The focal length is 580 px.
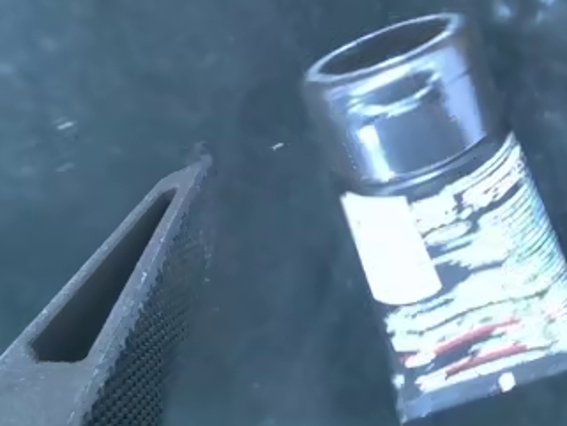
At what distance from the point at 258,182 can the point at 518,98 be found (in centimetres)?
8.4

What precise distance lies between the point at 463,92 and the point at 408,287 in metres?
0.056

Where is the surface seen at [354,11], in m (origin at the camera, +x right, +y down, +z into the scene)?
(0.021, -0.058, 0.164)

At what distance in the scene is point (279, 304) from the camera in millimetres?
197

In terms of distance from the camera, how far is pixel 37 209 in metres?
0.204

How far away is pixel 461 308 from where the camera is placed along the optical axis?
0.522ft

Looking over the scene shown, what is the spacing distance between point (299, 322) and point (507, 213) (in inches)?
3.35

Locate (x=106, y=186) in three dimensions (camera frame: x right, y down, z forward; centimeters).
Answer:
(-5.6, -0.8, 19.7)

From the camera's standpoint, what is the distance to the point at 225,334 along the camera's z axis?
20.5cm

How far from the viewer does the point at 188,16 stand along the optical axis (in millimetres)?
174

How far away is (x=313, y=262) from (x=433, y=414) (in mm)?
70

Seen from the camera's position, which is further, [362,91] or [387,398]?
[387,398]

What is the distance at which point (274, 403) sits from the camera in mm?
209

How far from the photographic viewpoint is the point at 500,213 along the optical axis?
141mm

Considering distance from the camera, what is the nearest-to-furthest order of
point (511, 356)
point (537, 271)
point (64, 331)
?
1. point (64, 331)
2. point (537, 271)
3. point (511, 356)

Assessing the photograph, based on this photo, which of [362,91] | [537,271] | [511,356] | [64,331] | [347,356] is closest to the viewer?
[64,331]

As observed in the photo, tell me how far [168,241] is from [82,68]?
0.103 metres

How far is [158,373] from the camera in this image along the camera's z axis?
0.319 feet

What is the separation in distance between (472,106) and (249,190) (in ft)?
0.264

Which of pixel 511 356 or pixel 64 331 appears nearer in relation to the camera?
pixel 64 331

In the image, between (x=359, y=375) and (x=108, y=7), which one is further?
(x=359, y=375)

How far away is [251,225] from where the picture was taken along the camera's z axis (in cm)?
19.1

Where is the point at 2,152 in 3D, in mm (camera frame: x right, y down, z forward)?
(-88, -19, 200)
